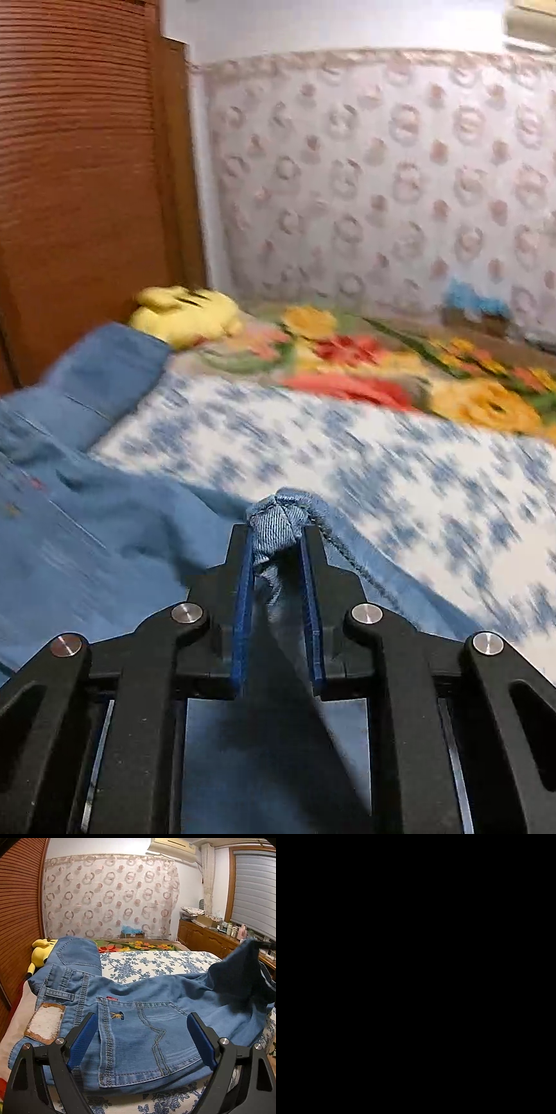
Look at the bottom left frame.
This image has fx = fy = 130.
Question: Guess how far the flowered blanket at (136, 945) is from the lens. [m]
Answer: Around 1.355 metres.

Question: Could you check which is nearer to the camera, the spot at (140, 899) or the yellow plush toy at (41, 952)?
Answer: The nearer one is the yellow plush toy at (41, 952).

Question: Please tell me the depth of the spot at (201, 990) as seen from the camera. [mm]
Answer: Maybe 269 millimetres.

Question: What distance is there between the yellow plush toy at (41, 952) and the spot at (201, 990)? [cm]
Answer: Approximately 94.7 centimetres.

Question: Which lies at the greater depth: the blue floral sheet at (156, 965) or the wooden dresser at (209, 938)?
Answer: That's the wooden dresser.

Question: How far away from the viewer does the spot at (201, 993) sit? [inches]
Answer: The depth is 10.5 inches.

